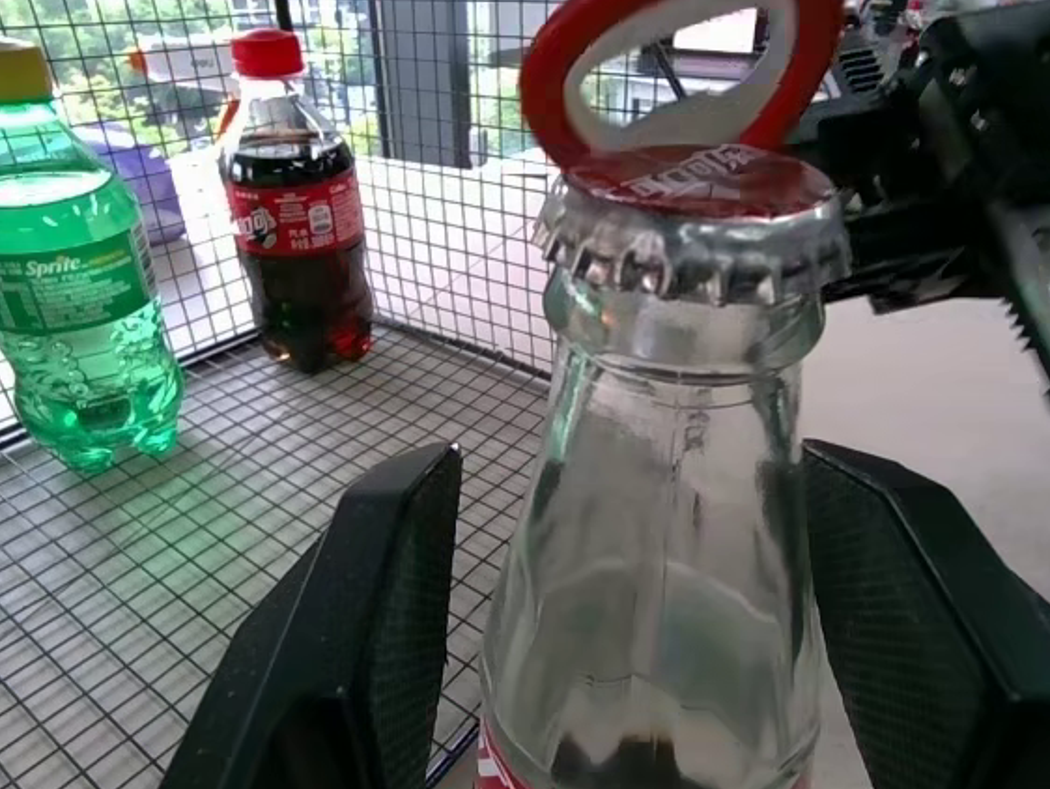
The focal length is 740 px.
Question: Which one, the red cap seen at (268, 53) or the bottle seen at (56, 249), is not the rightmost of the two?
(1) the bottle
(2) the red cap
Answer: 1

Question: Suppose the picture is reflected across a vertical line. Would the red cap seen at (268, 53) then sit to the right or left of the bottle seen at (56, 249)?
(1) right
(2) left
Answer: 2

Question: Which side of the photo, bottom or top, should a crop start from so that the bottle seen at (56, 249) disappears before the red cap seen at (268, 53)?
(1) bottom
(2) top
Answer: 1

